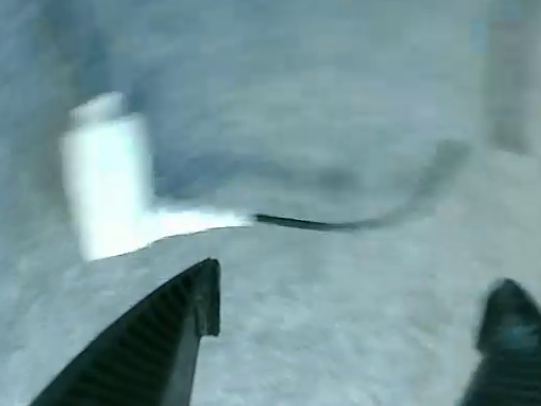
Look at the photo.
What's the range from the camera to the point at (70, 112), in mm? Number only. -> 203
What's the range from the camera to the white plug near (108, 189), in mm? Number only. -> 217
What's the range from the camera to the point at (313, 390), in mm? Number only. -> 294
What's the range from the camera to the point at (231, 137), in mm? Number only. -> 234
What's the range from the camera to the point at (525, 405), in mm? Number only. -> 80
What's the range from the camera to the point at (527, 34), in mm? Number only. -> 293
